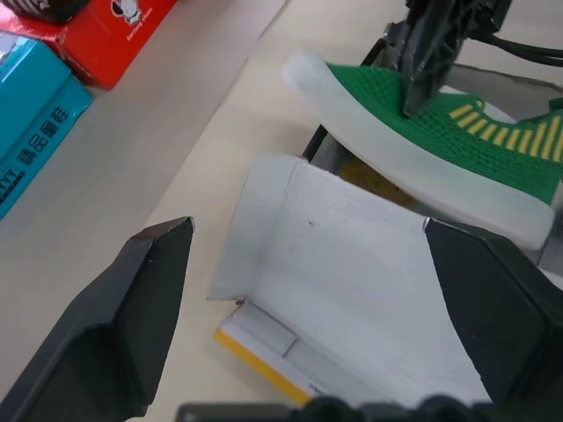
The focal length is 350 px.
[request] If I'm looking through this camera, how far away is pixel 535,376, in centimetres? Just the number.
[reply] 6.1
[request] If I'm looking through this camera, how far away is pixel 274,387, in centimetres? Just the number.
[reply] 24.4
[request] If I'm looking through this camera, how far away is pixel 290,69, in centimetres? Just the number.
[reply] 18.7
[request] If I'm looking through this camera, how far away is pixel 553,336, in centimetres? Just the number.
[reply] 5.8
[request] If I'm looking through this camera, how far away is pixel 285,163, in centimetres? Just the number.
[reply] 25.4
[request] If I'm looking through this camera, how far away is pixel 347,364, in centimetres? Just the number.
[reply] 23.7
